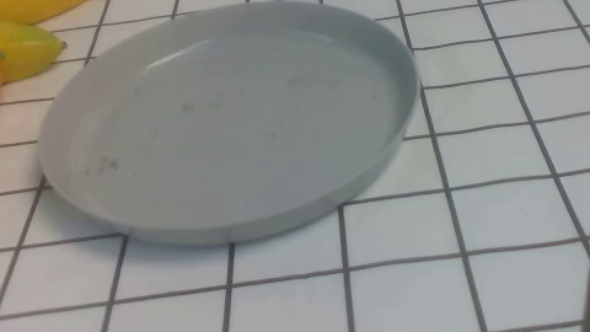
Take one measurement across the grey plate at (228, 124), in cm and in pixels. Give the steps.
True span: about 18.7 cm
Edges: (40, 162), (418, 86)
Span in the image = sqrt((418 - 40)^2 + (162 - 86)^2) = 386 px
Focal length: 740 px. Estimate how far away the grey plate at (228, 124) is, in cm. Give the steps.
Distance = focal length * true span / span in the image = 740 * 18.7 / 386 = 35.8 cm
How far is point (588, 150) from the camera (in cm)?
34.7
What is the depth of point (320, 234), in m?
0.324
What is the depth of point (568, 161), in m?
0.343
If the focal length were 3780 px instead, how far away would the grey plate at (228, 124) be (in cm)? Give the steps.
Distance = focal length * true span / span in the image = 3780 * 18.7 / 386 = 183.1 cm
